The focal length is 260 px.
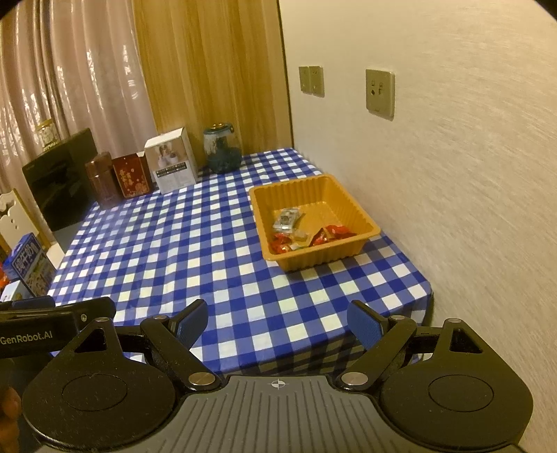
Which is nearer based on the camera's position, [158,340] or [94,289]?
[158,340]

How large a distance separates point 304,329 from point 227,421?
0.361 m

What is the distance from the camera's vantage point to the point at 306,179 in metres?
0.642

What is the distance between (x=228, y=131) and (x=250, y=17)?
0.452 m

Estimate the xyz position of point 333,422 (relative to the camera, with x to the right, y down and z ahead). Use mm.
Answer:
(12, 37, 43)

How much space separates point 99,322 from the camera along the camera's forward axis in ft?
0.246

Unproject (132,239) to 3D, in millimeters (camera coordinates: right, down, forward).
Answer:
(-403, -4, 652)

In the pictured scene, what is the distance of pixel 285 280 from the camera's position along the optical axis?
47.4 cm

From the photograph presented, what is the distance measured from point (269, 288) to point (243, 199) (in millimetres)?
353

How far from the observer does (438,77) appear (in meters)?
0.263

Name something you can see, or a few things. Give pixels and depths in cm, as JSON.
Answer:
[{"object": "silver-grey packet", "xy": [287, 218], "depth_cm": 59.1}]

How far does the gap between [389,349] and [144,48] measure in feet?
3.357

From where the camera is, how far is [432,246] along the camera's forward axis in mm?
397

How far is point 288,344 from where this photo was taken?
36.9cm

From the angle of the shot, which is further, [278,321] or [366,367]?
[278,321]

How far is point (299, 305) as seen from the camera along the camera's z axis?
0.425 m

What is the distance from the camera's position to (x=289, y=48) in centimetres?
74.1

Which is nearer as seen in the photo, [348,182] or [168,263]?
[168,263]
